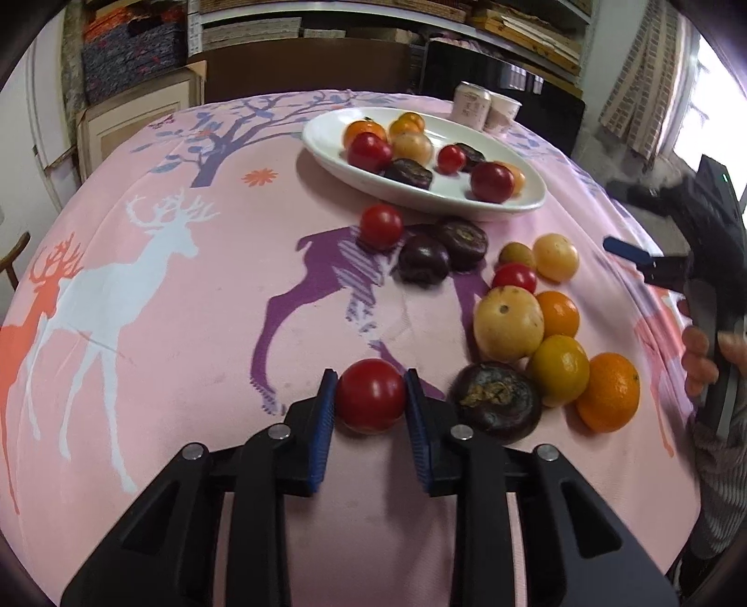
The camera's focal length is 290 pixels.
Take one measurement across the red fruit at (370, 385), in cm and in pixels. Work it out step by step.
True size ≈ 3.0 cm
Edge pixels: (370, 358), (370, 434)
Size in pixels = 434 − 358 = 76 px
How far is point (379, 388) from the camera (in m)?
0.10
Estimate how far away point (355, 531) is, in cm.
9.1
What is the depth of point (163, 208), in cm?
19.5
